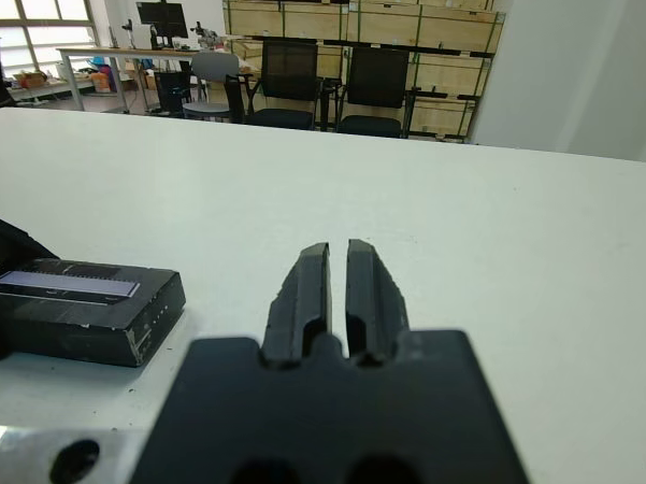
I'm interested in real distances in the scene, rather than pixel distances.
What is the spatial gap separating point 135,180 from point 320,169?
0.722ft

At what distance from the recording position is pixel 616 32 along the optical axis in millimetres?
1552

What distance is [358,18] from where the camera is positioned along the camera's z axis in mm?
2293

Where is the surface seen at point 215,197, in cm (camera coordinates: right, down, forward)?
(-11.4, -4.7, 34.6)

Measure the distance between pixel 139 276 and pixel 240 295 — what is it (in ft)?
0.20

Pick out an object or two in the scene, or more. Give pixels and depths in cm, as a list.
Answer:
- box (99,329): 15.8 cm

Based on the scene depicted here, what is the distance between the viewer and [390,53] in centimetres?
217.9

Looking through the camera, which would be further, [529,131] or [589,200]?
[529,131]

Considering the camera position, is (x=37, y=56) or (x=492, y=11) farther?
(x=37, y=56)

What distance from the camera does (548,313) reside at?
21.2 cm

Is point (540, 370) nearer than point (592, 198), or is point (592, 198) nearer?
point (540, 370)

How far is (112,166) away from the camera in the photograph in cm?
41.1

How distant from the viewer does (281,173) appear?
0.41 metres

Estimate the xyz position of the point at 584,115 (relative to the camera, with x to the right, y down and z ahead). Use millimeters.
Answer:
(1430, -693, 1723)

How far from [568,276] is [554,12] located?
89.50 inches

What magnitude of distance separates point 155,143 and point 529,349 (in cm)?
52.8

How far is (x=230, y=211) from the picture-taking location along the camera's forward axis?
32.2 centimetres

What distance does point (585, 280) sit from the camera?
9.63 inches
